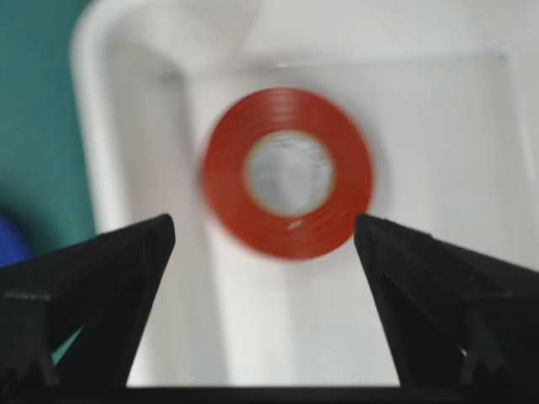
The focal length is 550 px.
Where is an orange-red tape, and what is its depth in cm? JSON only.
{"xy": [287, 241], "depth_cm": 22.7}
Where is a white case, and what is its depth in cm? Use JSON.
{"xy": [454, 127], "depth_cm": 25.9}
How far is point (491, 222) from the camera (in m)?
0.259
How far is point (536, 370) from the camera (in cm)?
7.8
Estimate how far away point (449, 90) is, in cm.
25.9
